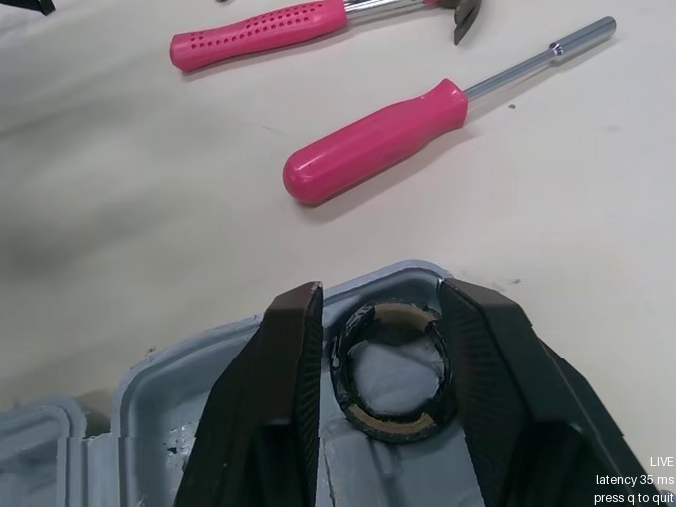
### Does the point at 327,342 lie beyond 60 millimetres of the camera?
yes

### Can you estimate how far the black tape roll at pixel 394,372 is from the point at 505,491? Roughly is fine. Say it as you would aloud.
seventy-three millimetres

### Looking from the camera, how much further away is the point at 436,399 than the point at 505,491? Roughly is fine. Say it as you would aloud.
sixty-three millimetres

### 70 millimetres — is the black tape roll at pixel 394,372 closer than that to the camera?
no

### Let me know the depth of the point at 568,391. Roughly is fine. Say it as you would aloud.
sixty-two millimetres

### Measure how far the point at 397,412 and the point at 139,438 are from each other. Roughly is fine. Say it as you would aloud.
eighty-four millimetres

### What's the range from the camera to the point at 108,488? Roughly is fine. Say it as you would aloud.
one hundred twenty-six millimetres

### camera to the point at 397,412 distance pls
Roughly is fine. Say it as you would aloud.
one hundred thirty-two millimetres

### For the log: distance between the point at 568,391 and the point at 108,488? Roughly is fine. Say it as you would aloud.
one hundred thirty-four millimetres

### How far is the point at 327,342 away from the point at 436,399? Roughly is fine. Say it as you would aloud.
forty millimetres

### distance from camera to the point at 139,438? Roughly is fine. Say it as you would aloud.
one hundred thirty-four millimetres

